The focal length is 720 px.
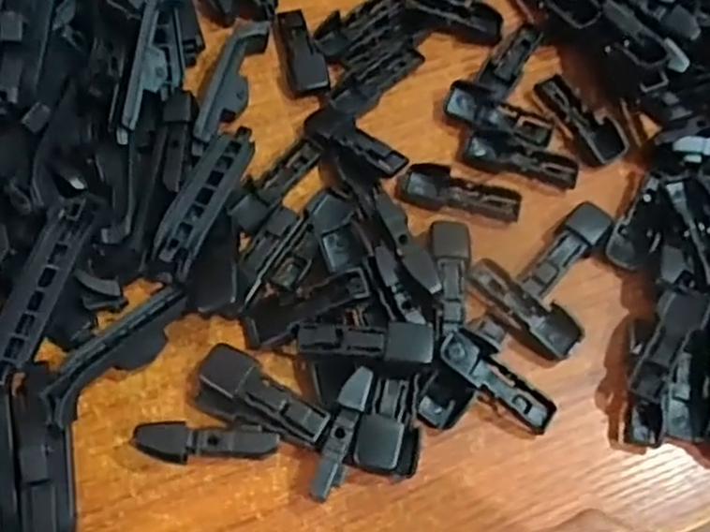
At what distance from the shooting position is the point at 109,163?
11.71 inches

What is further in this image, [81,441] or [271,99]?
[271,99]

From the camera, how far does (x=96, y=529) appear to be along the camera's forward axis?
9.96 inches

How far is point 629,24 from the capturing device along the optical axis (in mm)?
334

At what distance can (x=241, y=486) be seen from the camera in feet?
0.859

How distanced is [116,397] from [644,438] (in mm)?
202

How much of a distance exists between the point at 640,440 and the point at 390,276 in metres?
0.114

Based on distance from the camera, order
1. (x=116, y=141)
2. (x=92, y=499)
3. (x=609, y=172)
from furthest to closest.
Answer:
1. (x=609, y=172)
2. (x=116, y=141)
3. (x=92, y=499)

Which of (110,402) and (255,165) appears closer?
(110,402)

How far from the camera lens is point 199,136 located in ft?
1.011

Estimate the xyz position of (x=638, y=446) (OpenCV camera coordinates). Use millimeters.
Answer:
(108, 69, 274)

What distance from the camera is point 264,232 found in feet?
0.962

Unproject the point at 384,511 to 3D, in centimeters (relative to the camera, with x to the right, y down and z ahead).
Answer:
(1.1, 9.0, 26.1)

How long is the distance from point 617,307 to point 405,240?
9.5 cm

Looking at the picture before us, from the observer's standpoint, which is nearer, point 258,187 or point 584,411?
point 584,411

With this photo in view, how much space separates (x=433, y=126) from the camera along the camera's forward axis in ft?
1.095

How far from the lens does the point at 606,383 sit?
11.21 inches

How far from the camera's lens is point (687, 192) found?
305mm

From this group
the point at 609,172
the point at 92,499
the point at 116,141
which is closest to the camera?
the point at 92,499

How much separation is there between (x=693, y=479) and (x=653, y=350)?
1.97 inches

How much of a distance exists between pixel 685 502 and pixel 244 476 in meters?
0.165

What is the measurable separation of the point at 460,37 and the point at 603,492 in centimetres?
22.1

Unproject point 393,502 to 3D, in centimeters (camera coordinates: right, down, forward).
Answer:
(1.4, 8.7, 26.2)
